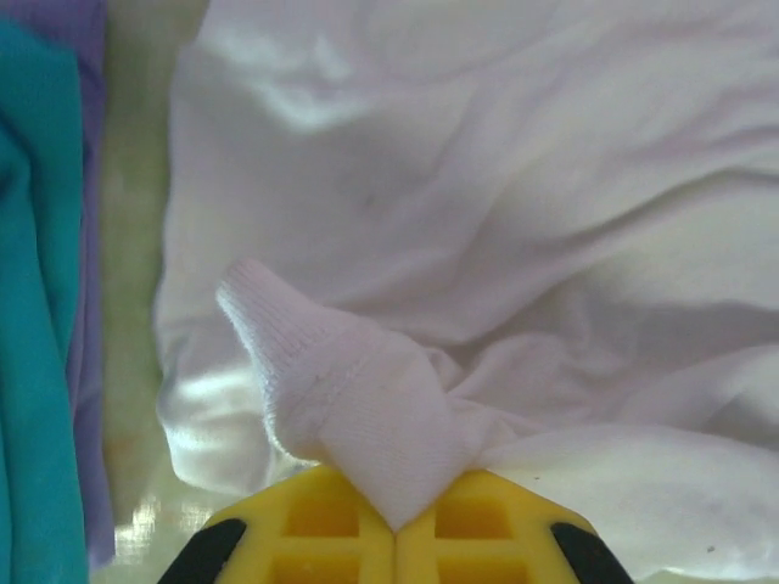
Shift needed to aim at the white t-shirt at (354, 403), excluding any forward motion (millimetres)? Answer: 7 millimetres to the left, 18 millimetres up.
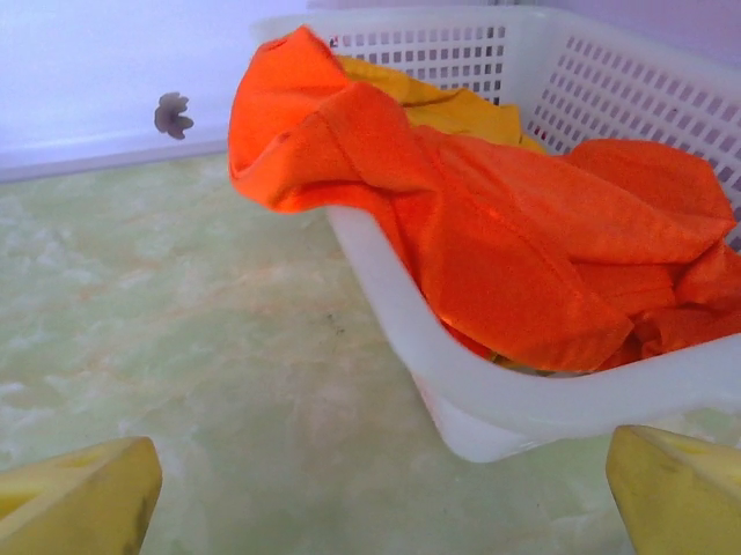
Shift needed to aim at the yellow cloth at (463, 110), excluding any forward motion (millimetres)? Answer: 68 millimetres to the right, 44 millimetres up.
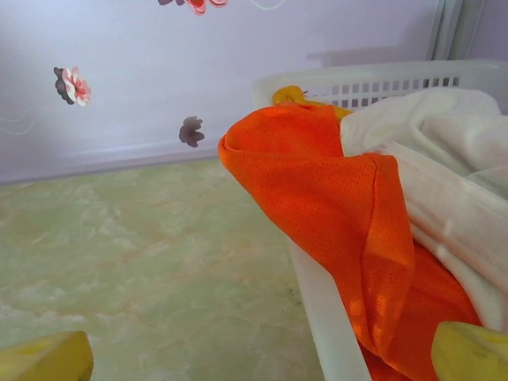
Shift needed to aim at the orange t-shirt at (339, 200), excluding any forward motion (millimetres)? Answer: 30 millimetres to the right, 22 millimetres up.
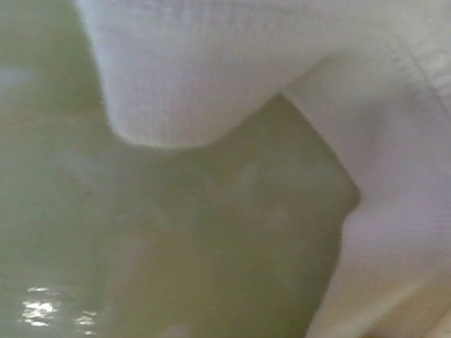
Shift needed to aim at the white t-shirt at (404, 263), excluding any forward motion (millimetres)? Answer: 21 millimetres to the right, 19 millimetres up.
